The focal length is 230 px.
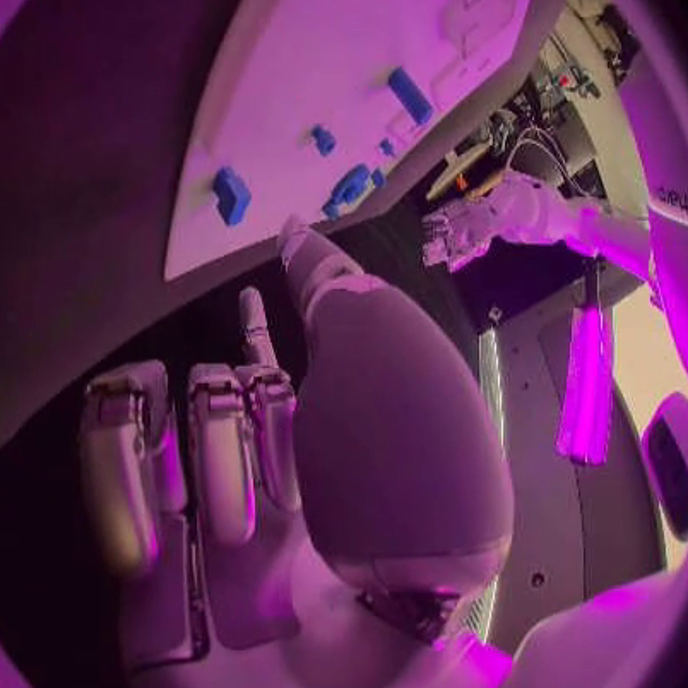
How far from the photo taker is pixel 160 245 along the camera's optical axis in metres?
0.127

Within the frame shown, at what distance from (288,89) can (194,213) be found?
90mm

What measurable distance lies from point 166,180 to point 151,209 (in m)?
0.019

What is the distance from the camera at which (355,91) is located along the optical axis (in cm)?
12.0

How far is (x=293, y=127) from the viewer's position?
117 mm

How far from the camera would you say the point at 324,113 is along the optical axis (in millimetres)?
124

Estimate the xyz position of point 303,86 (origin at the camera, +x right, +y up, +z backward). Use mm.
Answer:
(-17, 108, -90)

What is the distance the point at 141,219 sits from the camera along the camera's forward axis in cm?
9.6

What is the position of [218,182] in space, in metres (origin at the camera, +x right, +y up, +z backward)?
(-0.076, 0.082, -0.116)

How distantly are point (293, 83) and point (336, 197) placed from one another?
20.4cm

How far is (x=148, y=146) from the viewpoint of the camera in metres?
0.067

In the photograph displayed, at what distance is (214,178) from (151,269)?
0.085 metres

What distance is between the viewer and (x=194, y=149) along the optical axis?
3.41 inches

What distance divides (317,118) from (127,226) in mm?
132

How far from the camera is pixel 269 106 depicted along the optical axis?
89mm

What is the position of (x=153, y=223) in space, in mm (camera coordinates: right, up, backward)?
(-120, 63, -107)

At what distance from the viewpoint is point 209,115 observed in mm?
75
